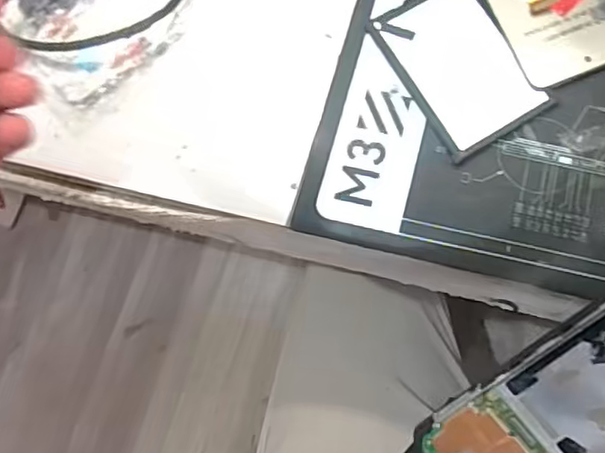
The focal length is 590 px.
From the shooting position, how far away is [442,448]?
234 millimetres

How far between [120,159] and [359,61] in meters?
0.132

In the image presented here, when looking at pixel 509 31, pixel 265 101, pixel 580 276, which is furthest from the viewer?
pixel 265 101

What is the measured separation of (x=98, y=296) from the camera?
3.898ft

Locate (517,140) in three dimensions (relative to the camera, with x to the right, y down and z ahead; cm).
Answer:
(11.1, -4.4, 28.4)

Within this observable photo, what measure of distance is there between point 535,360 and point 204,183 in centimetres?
18.6

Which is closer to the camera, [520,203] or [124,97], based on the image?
[520,203]

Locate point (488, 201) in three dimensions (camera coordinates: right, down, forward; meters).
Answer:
(0.093, -0.013, 0.281)

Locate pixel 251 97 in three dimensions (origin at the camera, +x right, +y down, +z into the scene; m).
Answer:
(-0.024, -0.069, 0.324)

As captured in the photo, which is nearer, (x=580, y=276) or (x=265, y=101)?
(x=580, y=276)

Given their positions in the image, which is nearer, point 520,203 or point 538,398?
point 538,398

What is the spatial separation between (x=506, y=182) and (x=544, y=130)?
0.035 metres

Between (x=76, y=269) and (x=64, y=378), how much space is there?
7.53 inches

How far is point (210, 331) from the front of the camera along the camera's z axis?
114.1cm

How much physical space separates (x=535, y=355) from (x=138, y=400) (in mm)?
1025

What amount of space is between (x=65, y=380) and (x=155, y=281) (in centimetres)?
21.9

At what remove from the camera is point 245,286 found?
1.142 meters

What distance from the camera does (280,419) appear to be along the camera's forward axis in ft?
1.517

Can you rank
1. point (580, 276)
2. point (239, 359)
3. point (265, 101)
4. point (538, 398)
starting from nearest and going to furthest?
point (538, 398) → point (580, 276) → point (265, 101) → point (239, 359)

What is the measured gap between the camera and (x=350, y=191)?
29.5 centimetres

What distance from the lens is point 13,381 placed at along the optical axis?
1.185m

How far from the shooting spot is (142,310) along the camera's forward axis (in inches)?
45.84

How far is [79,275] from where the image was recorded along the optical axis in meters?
1.203
